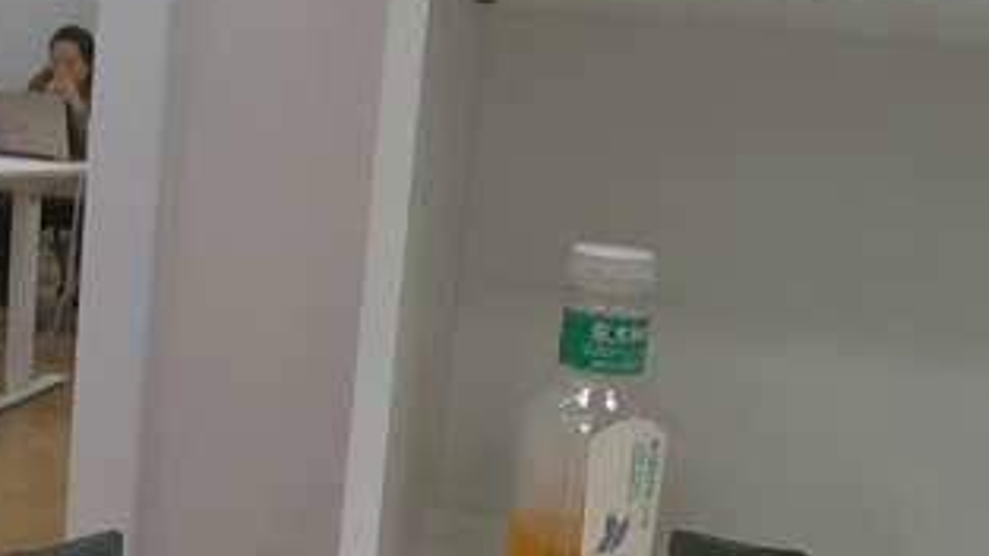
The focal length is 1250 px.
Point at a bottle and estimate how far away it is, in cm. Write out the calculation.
Pixel: (595, 443)
Endpoints: (521, 447), (668, 465)
Span in pixels = √((668 − 521)² + (465 − 447)²) = 148 px
True span ≈ 6.9 cm
Depth = focal length × true span / span in pixels = 1250 × 6.9 / 148 = 58.3 cm
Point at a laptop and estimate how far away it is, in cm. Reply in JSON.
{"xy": [11, 121], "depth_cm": 440.6}
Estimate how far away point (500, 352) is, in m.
0.81
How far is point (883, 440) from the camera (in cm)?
76.5
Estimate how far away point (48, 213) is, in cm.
470.0
